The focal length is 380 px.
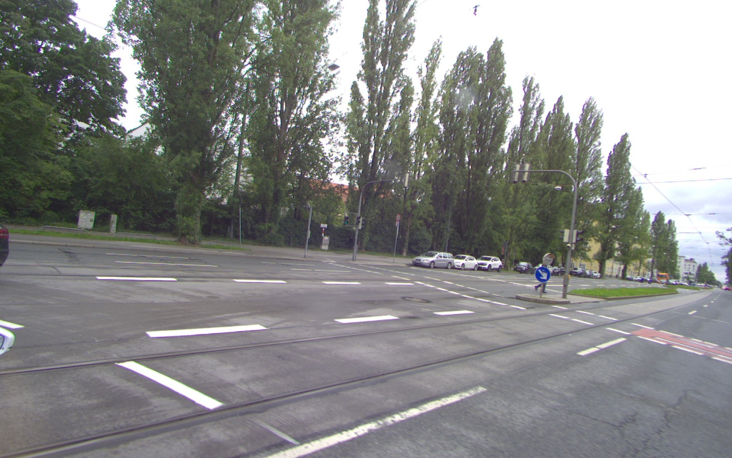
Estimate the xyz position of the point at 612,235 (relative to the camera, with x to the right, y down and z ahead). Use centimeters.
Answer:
(4938, -79, 7573)

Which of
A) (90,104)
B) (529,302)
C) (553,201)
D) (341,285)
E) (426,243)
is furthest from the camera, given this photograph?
(553,201)

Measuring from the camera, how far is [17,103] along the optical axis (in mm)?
20951

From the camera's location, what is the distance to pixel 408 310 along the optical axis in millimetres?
8855

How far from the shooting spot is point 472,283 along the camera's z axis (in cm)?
1890

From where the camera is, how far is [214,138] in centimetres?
2116

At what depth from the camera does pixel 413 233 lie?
4716cm

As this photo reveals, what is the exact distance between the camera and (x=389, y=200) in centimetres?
4128

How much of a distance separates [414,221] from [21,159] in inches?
1304

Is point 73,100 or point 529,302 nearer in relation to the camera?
point 529,302

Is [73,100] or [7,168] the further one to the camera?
[73,100]

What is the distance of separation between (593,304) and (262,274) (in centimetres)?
1315

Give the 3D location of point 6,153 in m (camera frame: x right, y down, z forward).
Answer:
(-19.72, -4.50, 20.54)

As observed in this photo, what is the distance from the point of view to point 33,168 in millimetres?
21481

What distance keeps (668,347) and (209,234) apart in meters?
28.2

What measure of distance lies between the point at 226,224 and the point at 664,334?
1082 inches

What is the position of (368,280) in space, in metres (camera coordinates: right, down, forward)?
(0.04, 1.49, 14.11)

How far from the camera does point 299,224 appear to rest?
3457 cm

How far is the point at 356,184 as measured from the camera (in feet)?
129

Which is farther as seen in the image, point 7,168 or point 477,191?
point 477,191

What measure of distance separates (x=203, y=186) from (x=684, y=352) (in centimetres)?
2103

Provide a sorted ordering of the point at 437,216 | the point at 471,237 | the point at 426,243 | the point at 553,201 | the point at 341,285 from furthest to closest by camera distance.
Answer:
the point at 553,201 > the point at 471,237 > the point at 437,216 > the point at 426,243 > the point at 341,285

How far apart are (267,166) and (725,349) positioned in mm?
26420
